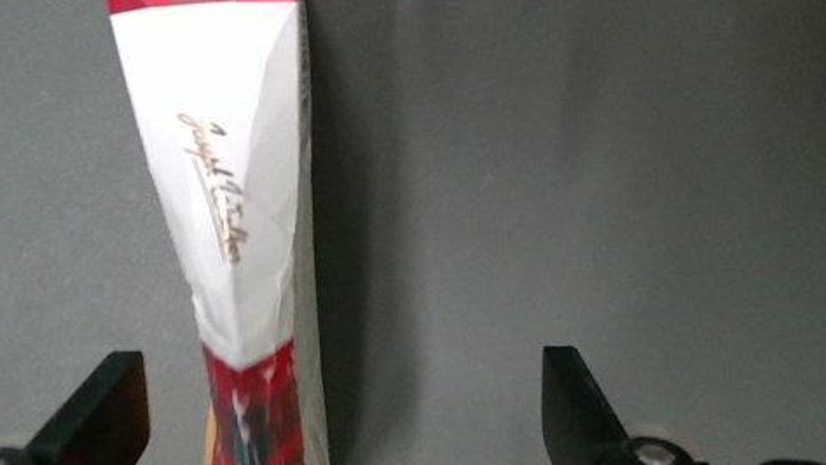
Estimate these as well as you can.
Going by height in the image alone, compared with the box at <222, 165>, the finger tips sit lower.
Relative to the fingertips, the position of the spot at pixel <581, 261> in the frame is higher.
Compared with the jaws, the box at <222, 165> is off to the left.
